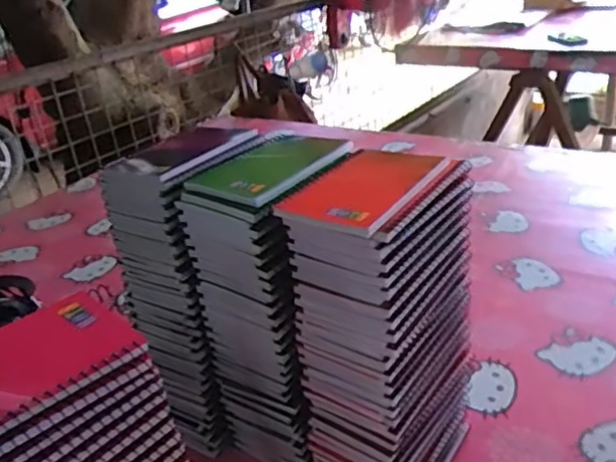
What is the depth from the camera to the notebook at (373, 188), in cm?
48.8
